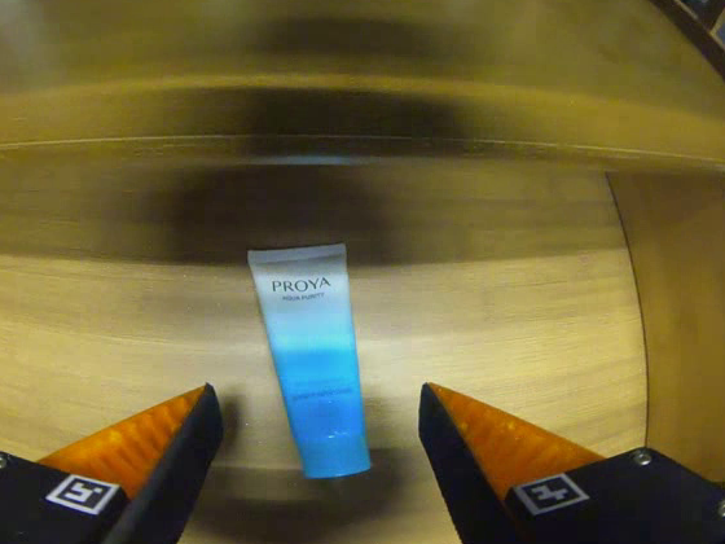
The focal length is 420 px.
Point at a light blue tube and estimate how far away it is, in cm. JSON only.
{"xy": [299, 275], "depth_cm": 20.2}
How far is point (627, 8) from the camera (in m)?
0.177
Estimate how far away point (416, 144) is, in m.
0.112
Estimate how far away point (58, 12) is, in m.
0.134
